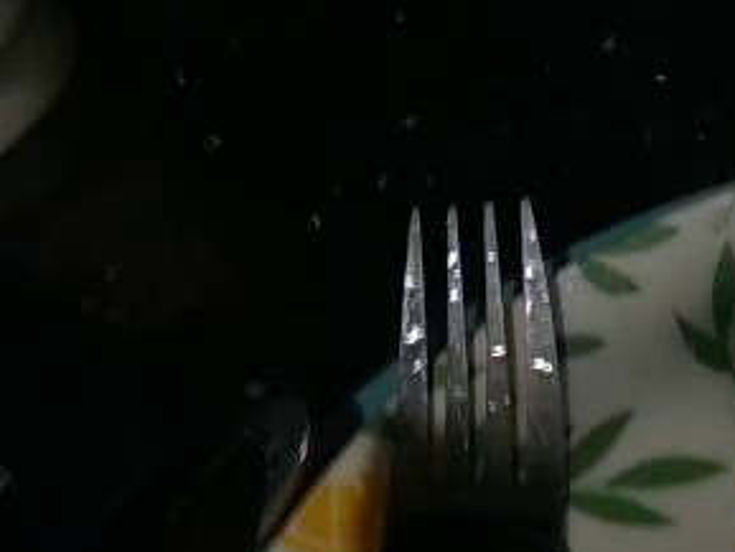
The camera depth at point (700,471) is 12 cm.
Along the viewing axis, point (665,105) lies beyond point (609,410) by 5 cm.
From the camera's viewpoint, the farther of the fork at (469,438) and point (413,146) is point (413,146).
The distance between the lens and point (507,517) is 12 cm.
Seen from the camera, point (235,41) lies at a depth of 27 cm.
Along the camera's viewing axis, point (614,324) is 13 cm out.
